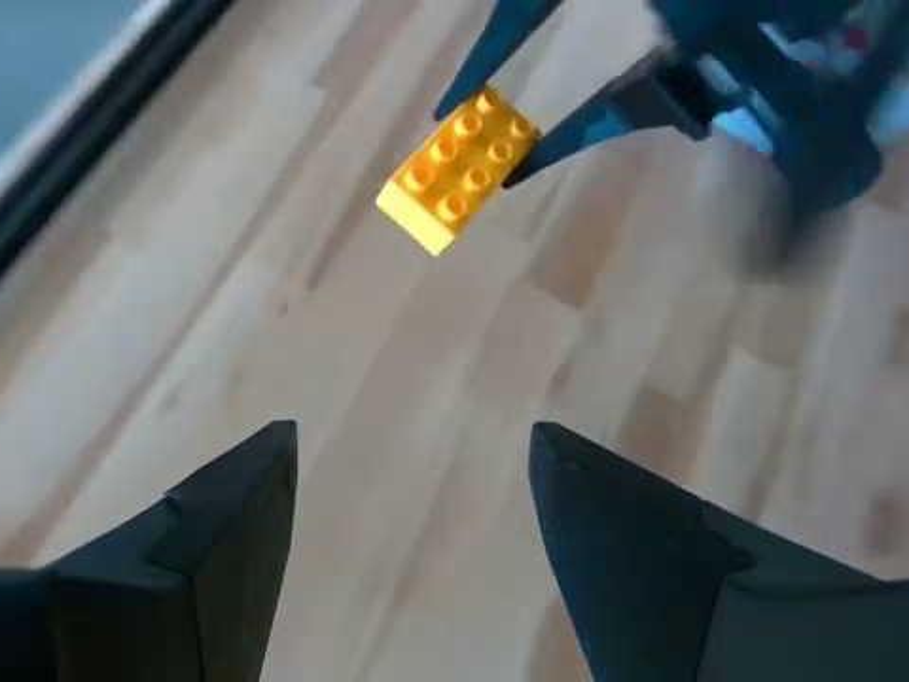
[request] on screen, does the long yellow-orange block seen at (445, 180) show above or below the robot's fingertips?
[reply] above
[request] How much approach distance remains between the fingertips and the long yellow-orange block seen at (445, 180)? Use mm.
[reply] 125
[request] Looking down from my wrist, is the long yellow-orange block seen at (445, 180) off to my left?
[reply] no
